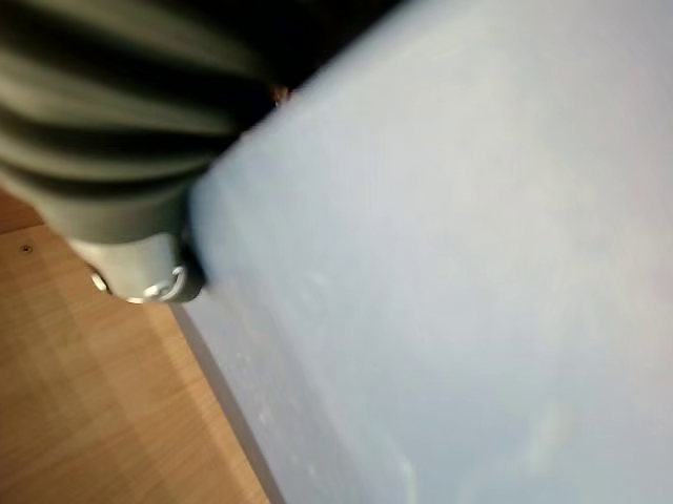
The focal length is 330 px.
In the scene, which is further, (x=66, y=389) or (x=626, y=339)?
(x=66, y=389)

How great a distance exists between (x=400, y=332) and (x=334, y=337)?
0.02 metres

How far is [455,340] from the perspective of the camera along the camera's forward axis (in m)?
0.07

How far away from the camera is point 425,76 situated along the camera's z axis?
0.04 m

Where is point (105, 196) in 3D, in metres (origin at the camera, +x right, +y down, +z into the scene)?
(-0.042, -0.015, 0.066)

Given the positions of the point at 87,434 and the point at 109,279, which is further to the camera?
the point at 87,434

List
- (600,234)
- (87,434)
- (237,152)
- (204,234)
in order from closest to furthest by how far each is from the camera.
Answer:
(600,234)
(237,152)
(204,234)
(87,434)

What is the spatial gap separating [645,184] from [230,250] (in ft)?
0.23

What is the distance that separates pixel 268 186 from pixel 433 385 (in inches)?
2.22

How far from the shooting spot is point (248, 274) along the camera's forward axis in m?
0.09

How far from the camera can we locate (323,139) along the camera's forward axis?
4.8 cm

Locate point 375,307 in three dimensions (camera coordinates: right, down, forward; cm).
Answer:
(1.3, 0.9, 7.8)

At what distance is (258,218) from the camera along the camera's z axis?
0.07 metres

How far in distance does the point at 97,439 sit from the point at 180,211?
1.453ft

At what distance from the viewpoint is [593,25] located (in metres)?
0.03

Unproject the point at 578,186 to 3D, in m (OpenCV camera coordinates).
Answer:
(0.025, -0.008, 0.032)

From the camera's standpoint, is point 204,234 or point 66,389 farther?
point 66,389

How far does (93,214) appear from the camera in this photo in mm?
69

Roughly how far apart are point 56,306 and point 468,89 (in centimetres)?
51.0

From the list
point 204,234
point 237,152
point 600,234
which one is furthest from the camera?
point 204,234

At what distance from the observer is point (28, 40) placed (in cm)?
4.0

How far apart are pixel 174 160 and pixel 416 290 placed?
0.177 feet

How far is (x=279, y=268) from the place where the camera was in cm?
7.4
